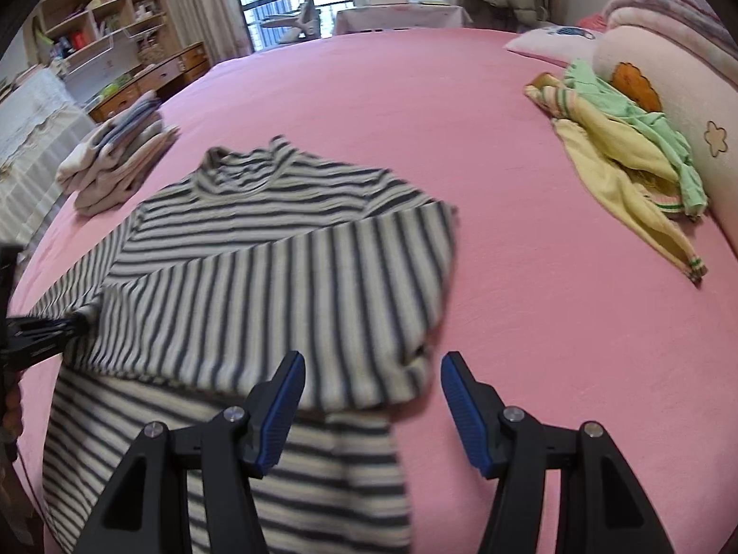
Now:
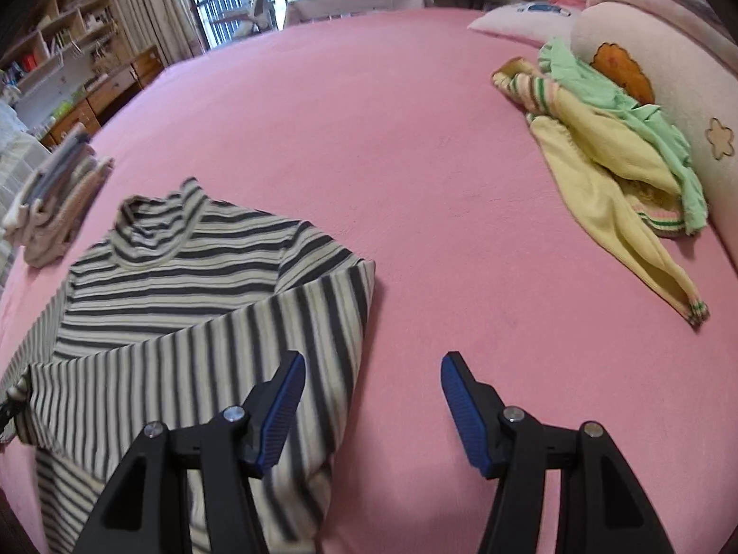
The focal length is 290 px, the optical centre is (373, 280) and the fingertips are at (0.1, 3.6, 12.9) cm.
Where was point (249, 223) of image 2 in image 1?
[335, 169]
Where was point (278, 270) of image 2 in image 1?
[365, 198]
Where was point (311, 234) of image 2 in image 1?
[394, 176]
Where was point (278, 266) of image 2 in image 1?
[365, 196]
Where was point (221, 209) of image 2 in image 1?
[309, 159]
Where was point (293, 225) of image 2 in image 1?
[376, 171]
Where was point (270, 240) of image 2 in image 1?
[356, 180]
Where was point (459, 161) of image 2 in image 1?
[499, 145]
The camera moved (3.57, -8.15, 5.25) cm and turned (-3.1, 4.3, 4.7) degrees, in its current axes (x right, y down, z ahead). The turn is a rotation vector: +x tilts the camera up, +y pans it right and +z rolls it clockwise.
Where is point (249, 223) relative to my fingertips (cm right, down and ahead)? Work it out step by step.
Same point in image 1: (335, 169)
Lens distortion: small
With the camera's turn undone = (335, 169) rotated by (3.1, -4.3, -4.7) degrees = (301, 153)
Disparity in y = 153 − 223 = -70 px
Pixels from centre = 153 − 280 = -127 px
Depth = (focal length × move down − pixels from centre × move ahead) ÷ disparity = (290 × (-8.15) − (-127) × 5.25) ÷ (-70) = (-2363.5 − (-666.75)) ÷ (-70) = -1696.75 ÷ (-70) = 24.2 cm
Right of the camera ≈ -11.2 cm
Down from the camera ≈ -5.1 cm
From the fingertips = (right, down, depth) − fingertips = (-11.2, -5.1, 24.2) − (0.1, 3.6, 12.9) = (-11.3, -8.7, 11.3) cm
Would the fingertips close on that exact spot? no
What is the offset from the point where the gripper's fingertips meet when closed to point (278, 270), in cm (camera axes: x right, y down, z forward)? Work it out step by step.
Same point in image 1: (365, 198)
Lens distortion: small
With the camera's turn undone = (365, 198) rotated by (3.1, -4.3, -4.7) degrees = (335, 182)
Disparity in y = 182 − 270 = -88 px
Pixels from centre = 182 − 280 = -98 px
Depth = (focal length × move down − pixels from centre × move ahead) ÷ disparity = (290 × (-8.15) − (-98) × 5.25) ÷ (-88) = (-2363.5 − (-514.5)) ÷ (-88) = -1849 ÷ (-88) = 21.0 cm
Right of the camera ≈ -7.2 cm
Down from the camera ≈ -0.7 cm
From the fingertips = (right, down, depth) − fingertips = (-7.2, -0.7, 21.0) − (0.1, 3.6, 12.9) = (-7.3, -4.3, 8.1) cm
Would the fingertips close on that exact spot? no
